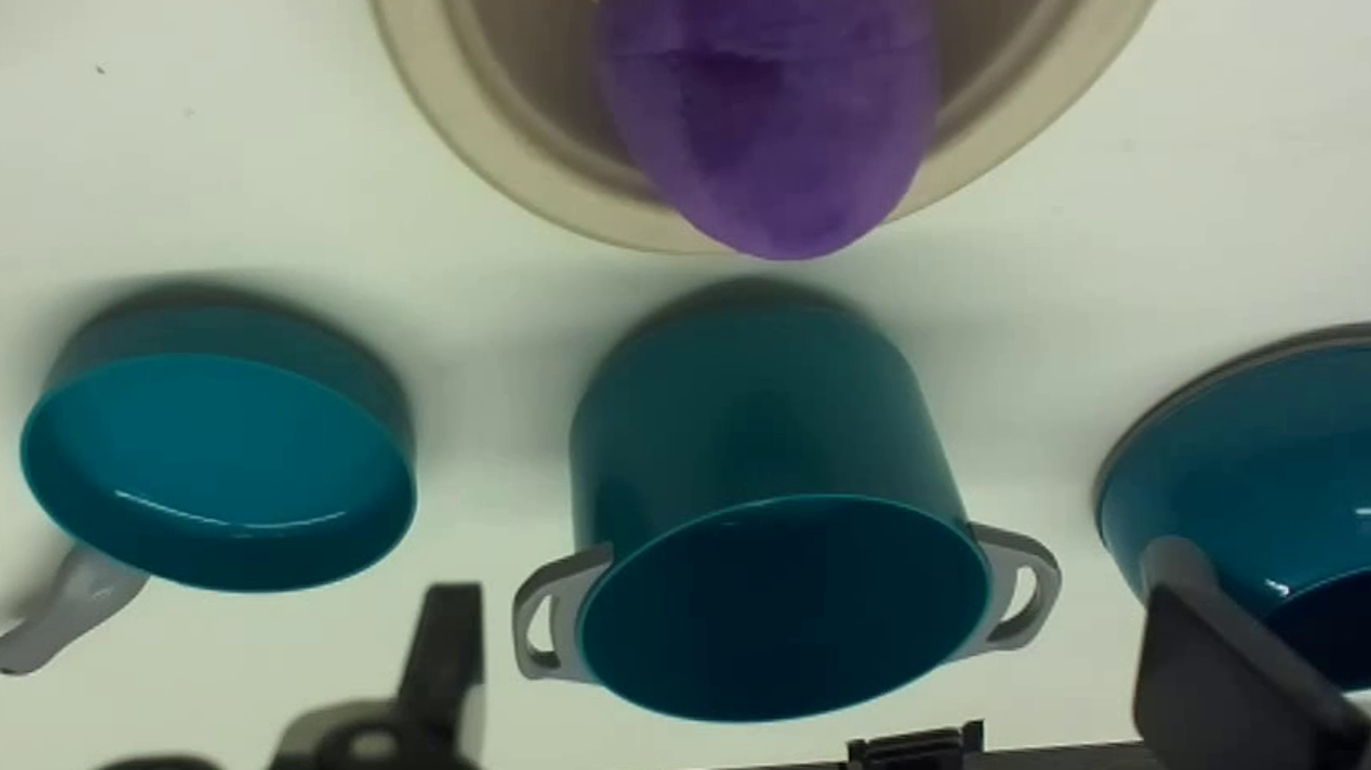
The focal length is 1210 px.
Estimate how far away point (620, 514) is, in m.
0.33
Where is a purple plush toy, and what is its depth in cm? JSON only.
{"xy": [764, 2], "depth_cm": 21.4}
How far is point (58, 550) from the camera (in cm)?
43.2
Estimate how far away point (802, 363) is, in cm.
33.0
